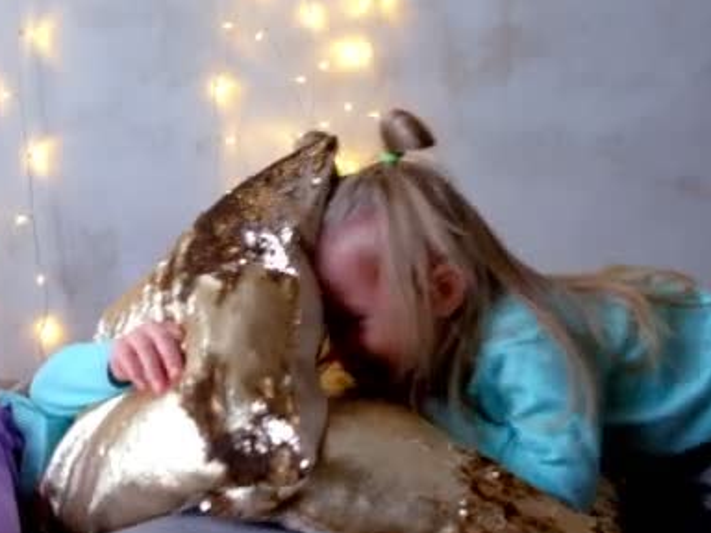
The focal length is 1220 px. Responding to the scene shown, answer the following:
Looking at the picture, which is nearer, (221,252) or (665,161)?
(221,252)

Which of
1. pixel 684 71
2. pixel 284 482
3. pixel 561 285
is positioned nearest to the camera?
pixel 284 482

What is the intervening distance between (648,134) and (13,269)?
110cm

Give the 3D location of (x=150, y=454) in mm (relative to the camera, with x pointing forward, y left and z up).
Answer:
(1041, 176, -161)

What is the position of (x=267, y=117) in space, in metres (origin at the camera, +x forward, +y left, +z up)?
(2.05, 0.15, 0.25)

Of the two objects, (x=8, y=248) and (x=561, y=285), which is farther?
(x=8, y=248)

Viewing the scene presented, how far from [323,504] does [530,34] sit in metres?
1.20

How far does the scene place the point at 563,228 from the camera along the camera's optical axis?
2.08m

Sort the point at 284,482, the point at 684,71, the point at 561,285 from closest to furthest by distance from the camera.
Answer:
the point at 284,482 < the point at 561,285 < the point at 684,71

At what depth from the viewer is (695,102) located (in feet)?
6.67

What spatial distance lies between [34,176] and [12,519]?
1.06 m

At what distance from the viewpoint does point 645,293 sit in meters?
1.34

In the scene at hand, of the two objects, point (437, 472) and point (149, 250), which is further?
point (149, 250)

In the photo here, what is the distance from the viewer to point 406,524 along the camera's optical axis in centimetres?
101

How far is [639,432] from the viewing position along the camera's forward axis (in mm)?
1290

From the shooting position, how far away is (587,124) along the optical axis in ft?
6.71

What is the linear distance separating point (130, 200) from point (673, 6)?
96 cm

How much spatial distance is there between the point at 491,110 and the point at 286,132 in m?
0.35

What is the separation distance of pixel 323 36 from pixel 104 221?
49 centimetres

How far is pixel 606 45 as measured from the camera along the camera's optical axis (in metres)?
2.02

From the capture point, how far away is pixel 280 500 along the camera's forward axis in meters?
1.01

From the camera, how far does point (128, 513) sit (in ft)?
3.50

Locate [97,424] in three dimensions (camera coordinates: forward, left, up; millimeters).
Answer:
(1119, 238, -146)
